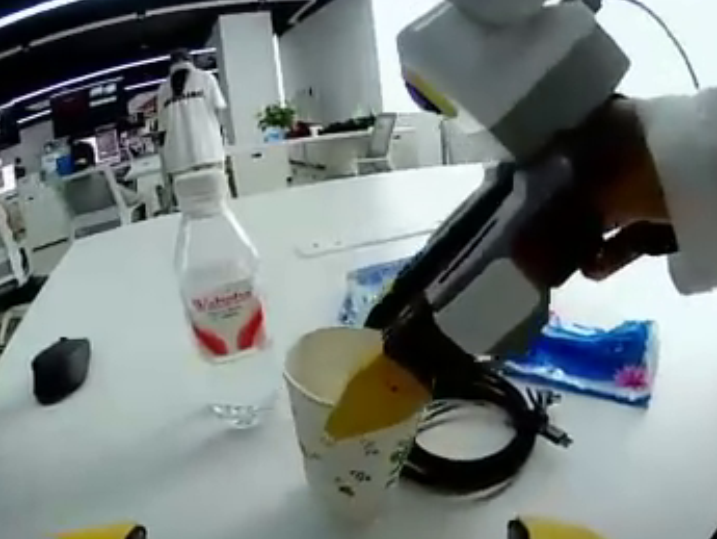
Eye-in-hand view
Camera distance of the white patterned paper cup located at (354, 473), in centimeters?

Approximately 18.7 cm.

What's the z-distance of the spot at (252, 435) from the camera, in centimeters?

About 28.3 cm from the camera.

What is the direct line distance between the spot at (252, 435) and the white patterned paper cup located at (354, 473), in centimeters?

The distance is about 12.3 cm.

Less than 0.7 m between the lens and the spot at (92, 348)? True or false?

True.

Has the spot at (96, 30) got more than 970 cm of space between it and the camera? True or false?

False.

